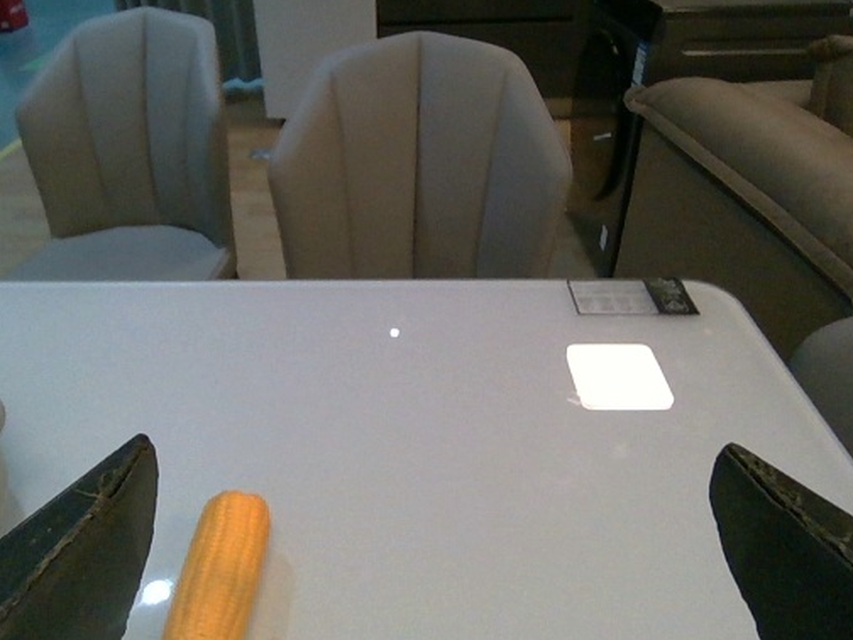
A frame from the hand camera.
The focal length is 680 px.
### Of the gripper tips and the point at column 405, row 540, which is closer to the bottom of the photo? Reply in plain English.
The point at column 405, row 540 is nearer the bottom of the photo than the gripper tips.

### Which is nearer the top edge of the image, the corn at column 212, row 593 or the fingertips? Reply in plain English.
The fingertips are nearer the top of the image than the corn at column 212, row 593.

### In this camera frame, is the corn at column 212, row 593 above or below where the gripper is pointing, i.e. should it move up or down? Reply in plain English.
Down, as the camera sees it.

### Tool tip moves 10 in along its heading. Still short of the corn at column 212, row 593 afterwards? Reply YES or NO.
NO.

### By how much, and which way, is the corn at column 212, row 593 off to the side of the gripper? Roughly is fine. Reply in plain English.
4 in left, approximately.

